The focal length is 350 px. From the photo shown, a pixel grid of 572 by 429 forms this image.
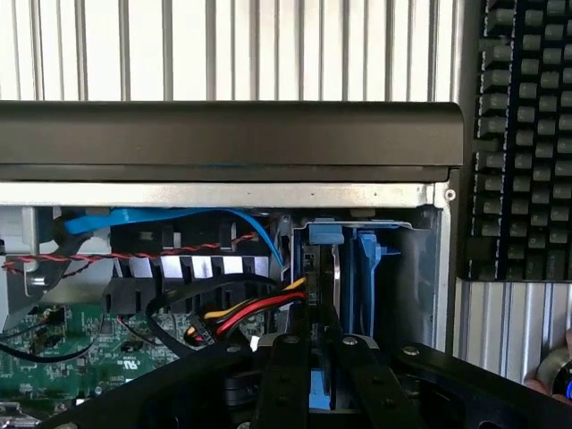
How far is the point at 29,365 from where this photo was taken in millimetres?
322

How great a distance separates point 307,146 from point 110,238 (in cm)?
15.1

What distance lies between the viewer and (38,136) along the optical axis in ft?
0.51

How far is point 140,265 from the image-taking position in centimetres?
23.5

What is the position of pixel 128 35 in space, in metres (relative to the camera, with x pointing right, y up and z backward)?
(-0.146, 0.169, -0.322)

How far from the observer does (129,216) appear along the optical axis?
0.17 meters

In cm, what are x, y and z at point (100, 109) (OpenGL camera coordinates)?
(-8.3, 4.9, -15.7)

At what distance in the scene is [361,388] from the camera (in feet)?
0.26

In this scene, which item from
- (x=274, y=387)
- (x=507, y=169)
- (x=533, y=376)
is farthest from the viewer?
(x=533, y=376)

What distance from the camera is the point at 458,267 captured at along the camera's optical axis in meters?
0.33

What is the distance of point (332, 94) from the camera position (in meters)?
0.33

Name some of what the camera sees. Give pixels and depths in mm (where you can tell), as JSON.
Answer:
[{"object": "disk", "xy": [320, 277], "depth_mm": 178}, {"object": "blue data cable", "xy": [143, 215]}]

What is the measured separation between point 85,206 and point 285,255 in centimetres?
11.8

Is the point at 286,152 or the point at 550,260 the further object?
the point at 550,260

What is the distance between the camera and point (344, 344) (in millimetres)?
107

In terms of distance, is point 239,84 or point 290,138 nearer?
point 290,138

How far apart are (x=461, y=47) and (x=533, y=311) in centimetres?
26.1

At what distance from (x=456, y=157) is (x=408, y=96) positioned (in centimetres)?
19.8
